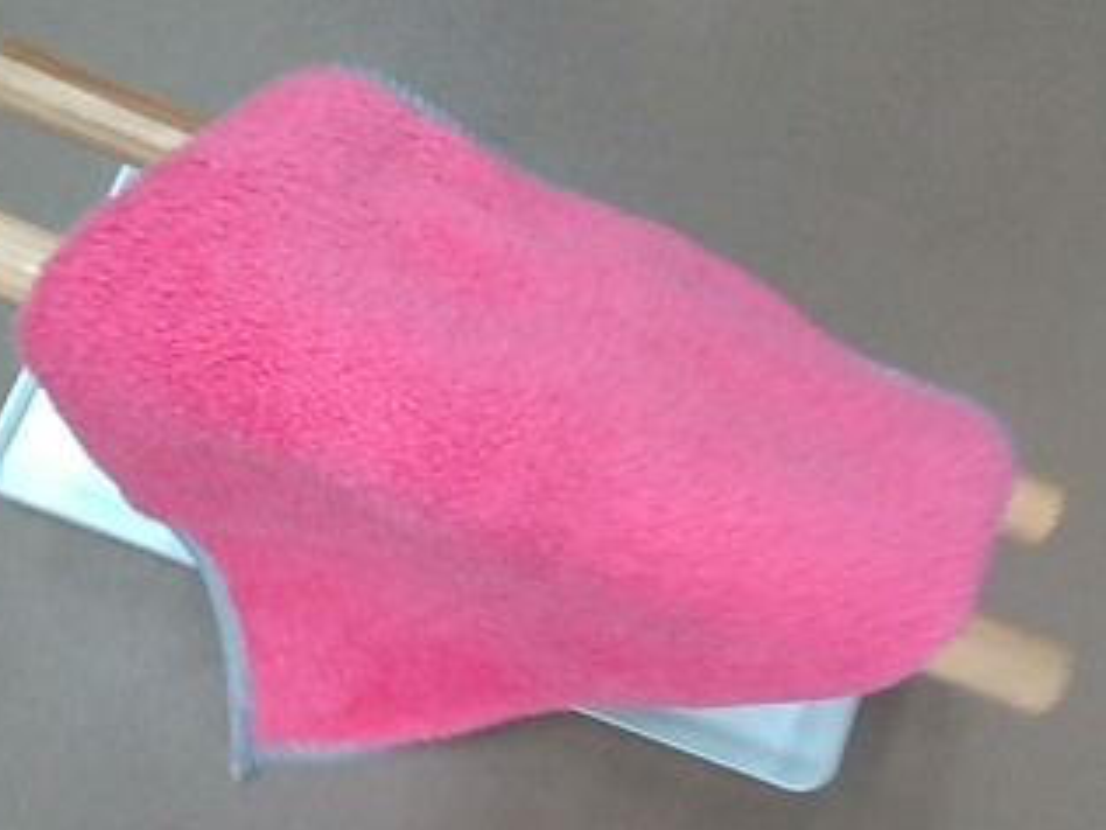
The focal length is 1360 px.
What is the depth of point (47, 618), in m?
0.346
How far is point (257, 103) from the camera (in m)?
0.253
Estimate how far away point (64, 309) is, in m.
0.228
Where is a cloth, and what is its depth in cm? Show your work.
Position in the image: (498, 457)
Endpoints: (40, 276), (850, 692)
Span in pixels = √((850 - 40)² + (692 - 276)²) = 911 px
Physical span ≈ 16.0 cm
Depth = focal length × physical span / span in pixels = 1360 × 16.0 / 911 = 23.9 cm
